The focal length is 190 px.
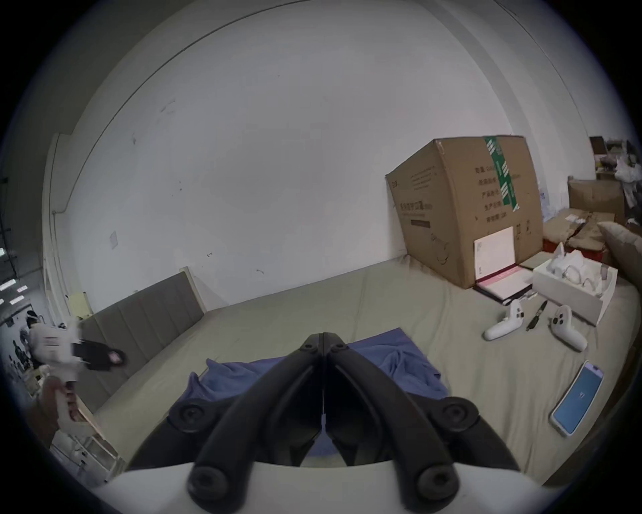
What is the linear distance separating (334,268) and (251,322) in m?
0.580

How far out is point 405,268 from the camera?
0.880m

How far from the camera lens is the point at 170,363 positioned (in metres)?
0.587

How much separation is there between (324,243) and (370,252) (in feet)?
0.937

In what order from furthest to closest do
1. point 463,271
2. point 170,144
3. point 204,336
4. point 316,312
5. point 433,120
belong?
1. point 170,144
2. point 433,120
3. point 204,336
4. point 316,312
5. point 463,271

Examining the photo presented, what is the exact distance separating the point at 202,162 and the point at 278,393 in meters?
1.470

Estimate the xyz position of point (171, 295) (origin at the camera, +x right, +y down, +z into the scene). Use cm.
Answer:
(-97.7, 25.2, 97.9)

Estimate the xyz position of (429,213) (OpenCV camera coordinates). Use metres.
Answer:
(0.428, -0.169, 0.655)

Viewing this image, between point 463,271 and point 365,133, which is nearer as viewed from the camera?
point 463,271

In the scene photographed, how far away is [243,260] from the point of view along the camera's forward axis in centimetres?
118.2

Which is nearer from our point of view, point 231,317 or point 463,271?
point 463,271

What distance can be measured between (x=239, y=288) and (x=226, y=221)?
46.2 centimetres

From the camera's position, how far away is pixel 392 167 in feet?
3.308

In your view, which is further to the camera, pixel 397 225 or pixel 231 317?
pixel 397 225

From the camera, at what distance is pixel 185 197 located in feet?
3.647

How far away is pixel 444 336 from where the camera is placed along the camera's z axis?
0.370m

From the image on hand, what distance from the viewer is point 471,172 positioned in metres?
0.433

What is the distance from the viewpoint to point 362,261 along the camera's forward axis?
1.139 meters

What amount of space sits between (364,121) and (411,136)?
1.020ft

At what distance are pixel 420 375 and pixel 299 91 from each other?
1.501m

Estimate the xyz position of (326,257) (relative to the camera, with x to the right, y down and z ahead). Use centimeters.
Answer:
(3.6, 0.2, 114.7)

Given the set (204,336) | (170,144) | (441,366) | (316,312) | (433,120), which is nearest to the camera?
(441,366)

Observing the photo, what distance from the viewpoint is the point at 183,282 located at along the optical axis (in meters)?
1.130
